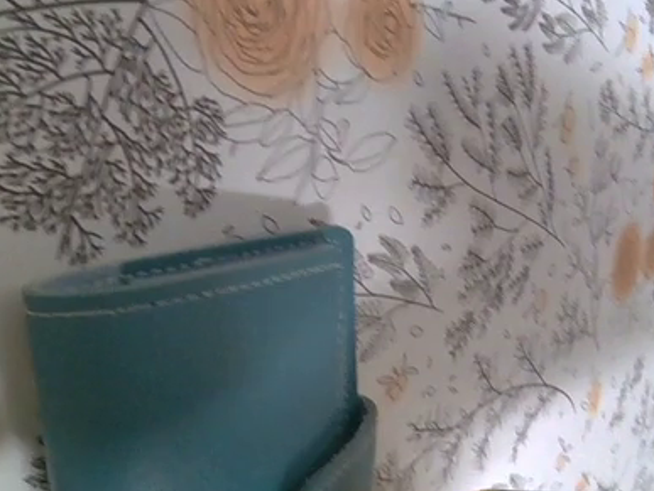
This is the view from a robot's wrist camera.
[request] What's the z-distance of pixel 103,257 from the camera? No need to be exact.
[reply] It's about 11 cm away.
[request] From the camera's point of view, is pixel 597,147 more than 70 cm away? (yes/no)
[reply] No
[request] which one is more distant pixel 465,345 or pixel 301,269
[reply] Pixel 465,345.
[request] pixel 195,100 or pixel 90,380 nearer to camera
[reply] Pixel 90,380 is the nearer one.
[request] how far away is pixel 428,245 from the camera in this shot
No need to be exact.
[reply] Roughly 20 cm.
